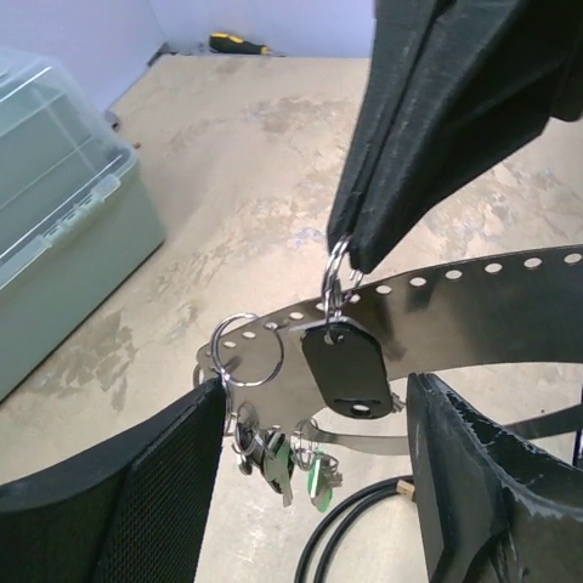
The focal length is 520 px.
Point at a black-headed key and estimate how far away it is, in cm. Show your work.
Position in the image: (347, 371)
Endpoints: (315, 380), (384, 363)
Apparent size = √((384 - 315)² + (380 - 363)²) = 71 px
True size ≈ 2.2 cm
Distance = focal length × true size / apparent size = 520 × 2.2 / 71 = 16.1 cm
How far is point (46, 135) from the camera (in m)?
0.425
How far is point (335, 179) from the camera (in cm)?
59.2
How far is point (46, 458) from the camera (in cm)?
43.8
